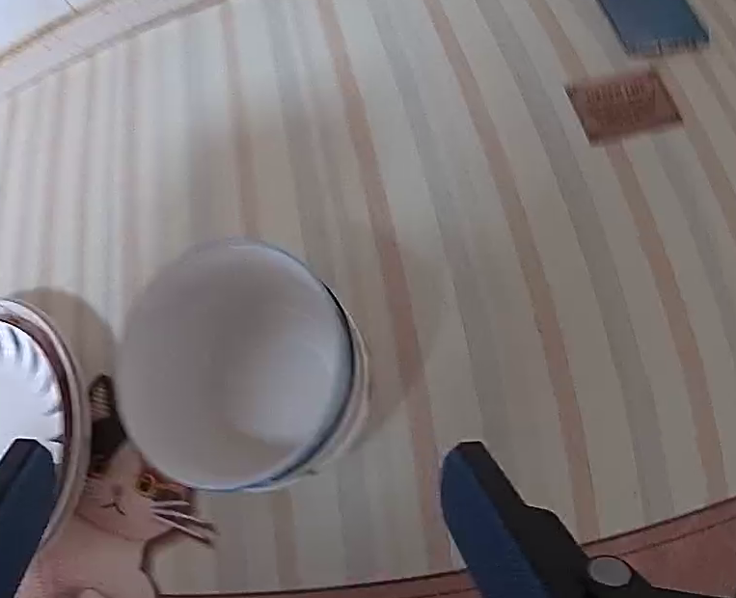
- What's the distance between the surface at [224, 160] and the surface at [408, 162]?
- It's about 13.7 cm.
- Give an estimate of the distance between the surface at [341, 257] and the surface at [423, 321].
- The distance is about 6.8 cm.
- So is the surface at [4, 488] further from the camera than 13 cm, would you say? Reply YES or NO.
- NO
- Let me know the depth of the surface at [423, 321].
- 35.4 cm or so.
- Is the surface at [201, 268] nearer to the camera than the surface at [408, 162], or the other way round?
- The surface at [201, 268], it seems.
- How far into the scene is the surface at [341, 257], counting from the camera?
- That's 37.7 cm.
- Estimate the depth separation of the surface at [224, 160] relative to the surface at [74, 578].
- By about 8.4 cm.
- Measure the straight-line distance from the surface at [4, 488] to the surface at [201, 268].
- I get 19.0 cm.
